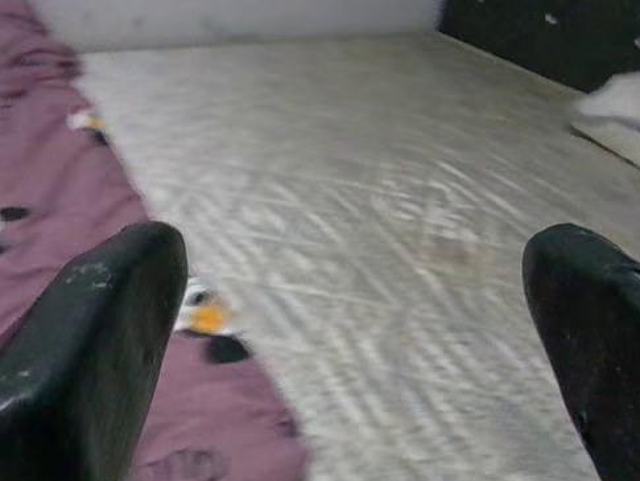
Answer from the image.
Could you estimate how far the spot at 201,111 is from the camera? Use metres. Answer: 1.064
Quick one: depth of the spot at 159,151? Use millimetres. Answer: 916
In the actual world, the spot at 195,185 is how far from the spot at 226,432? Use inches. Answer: 19.0
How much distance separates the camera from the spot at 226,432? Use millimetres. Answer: 449
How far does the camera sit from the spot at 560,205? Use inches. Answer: 36.8
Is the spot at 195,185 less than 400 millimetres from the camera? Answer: No.
